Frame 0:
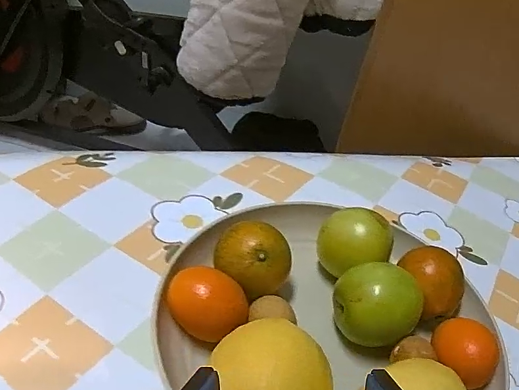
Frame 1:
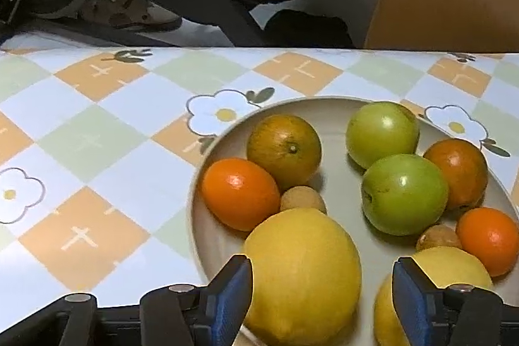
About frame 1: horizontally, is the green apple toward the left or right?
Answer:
right
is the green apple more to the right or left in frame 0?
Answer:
right
